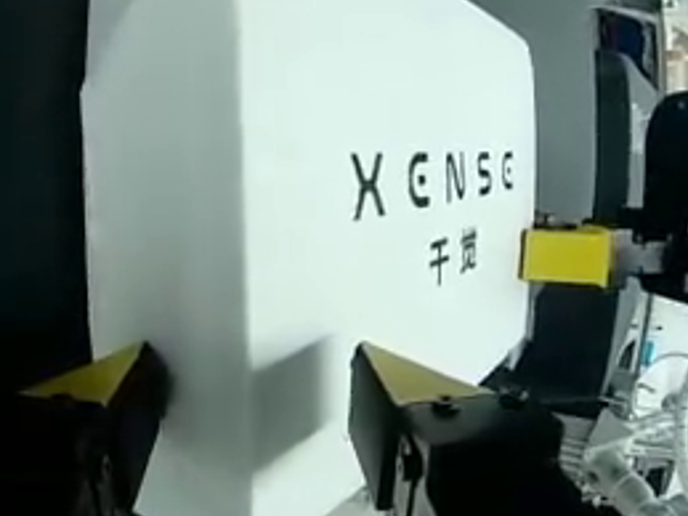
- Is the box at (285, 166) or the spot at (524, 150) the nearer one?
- The box at (285, 166)
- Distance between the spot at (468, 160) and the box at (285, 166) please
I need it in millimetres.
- 94mm
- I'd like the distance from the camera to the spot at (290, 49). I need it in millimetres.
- 101mm
